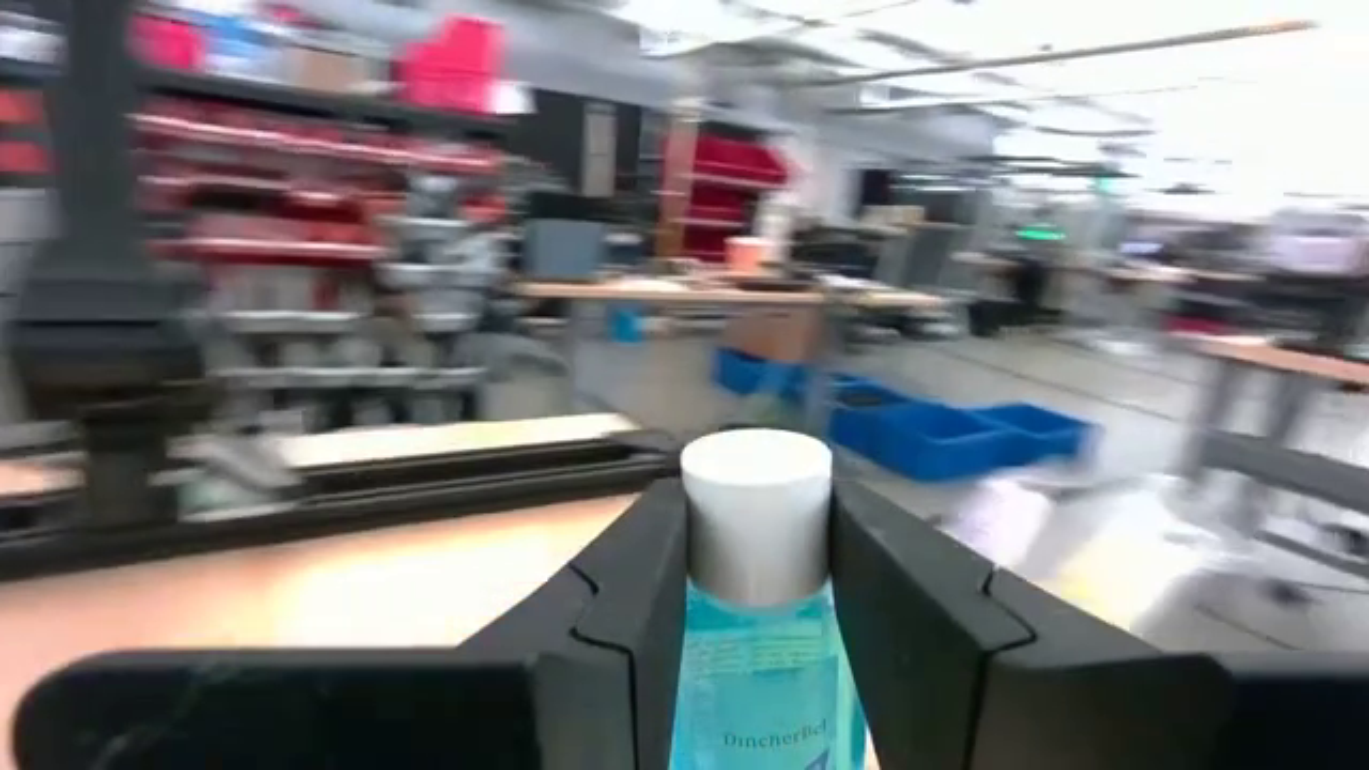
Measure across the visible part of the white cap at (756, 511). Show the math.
Actual span ≈ 2.6 cm
Edges: (756, 430), (756, 606)
Span in pixels = 606 - 430 = 176 px
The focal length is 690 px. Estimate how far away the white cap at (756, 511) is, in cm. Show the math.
Depth = focal length * actual span / span in pixels = 690 * 2.6 / 176 = 10.2 cm
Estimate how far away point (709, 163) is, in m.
4.297
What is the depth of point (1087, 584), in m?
0.163
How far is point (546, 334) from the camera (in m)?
3.691
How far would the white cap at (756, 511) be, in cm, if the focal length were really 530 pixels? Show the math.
Depth = focal length * actual span / span in pixels = 530 * 2.6 / 176 = 7.8 cm
